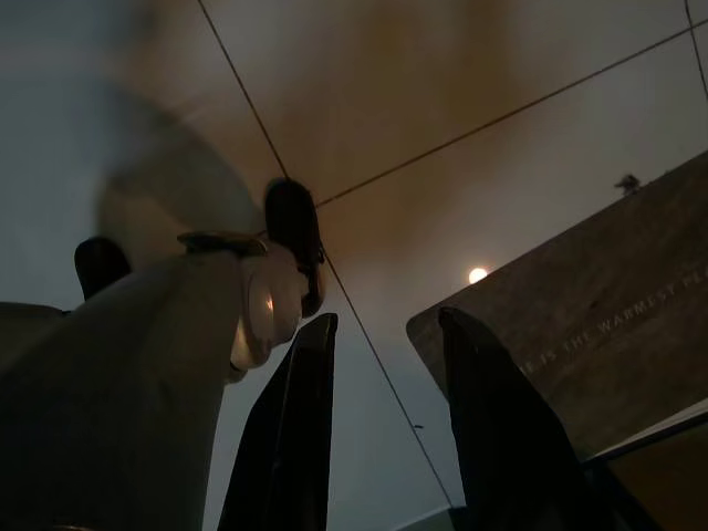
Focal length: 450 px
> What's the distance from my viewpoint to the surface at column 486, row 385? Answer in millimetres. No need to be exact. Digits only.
78
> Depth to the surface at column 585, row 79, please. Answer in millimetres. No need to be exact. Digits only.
562
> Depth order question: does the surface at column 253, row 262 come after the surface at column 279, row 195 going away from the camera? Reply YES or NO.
NO
